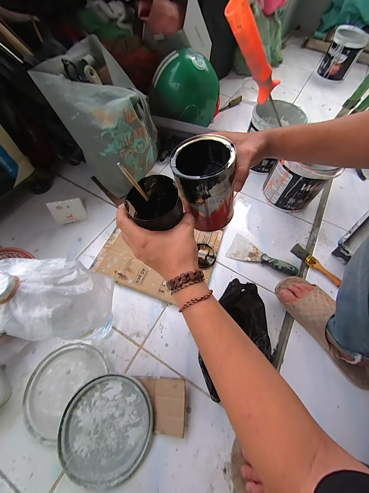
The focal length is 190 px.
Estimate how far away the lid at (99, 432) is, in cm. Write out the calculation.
Edges: (106, 374), (105, 490)
Real size parallel to the image plane ≈ 23.4 cm
Size in the image = √((106 - 105)² + (490 - 374)²) = 116 px
Depth = focal length × real size / size in the image = 190 × 23.4 / 116 = 38.3 cm
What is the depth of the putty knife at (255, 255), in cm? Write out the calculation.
Edges: (232, 242), (296, 275)
Real size parallel to the image plane ≈ 21.9 cm
Size in the image = √((296 - 232)² + (275 - 242)²) = 72 px
Depth = focal length × real size / size in the image = 190 × 21.9 / 72 = 57.8 cm
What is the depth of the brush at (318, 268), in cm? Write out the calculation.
Edges: (293, 246), (339, 286)
Real size parallel to the image plane ≈ 17.2 cm
Size in the image = √((339 - 293)² + (286 - 246)²) = 61 px
Depth = focal length × real size / size in the image = 190 × 17.2 / 61 = 53.6 cm
